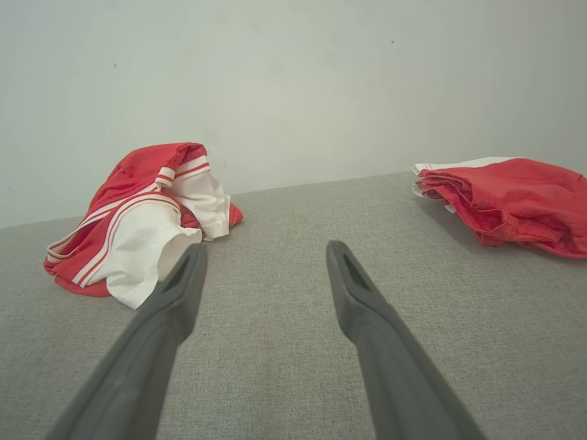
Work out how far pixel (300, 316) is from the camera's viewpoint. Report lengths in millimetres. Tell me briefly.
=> 230 millimeters, roughly.
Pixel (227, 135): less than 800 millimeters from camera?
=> Yes
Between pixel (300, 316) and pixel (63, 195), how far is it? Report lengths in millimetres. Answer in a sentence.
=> That's roughly 771 millimeters.
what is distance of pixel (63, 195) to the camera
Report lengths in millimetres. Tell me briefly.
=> Roughly 712 millimeters from the viewpoint.
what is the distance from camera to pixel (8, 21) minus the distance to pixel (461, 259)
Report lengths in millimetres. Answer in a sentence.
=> Pixel (8, 21) sits 287 millimeters further back.
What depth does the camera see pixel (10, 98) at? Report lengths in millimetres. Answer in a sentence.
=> The depth is 616 millimeters.
